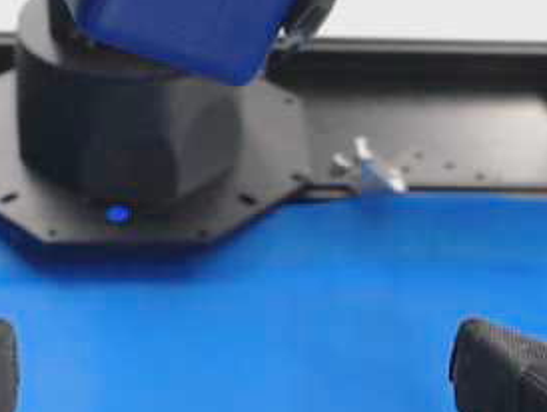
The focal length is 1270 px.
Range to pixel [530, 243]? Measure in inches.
about 27.7 in
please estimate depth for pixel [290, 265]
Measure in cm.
about 67.9 cm
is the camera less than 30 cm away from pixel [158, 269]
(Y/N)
N
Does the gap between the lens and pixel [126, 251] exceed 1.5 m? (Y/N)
N
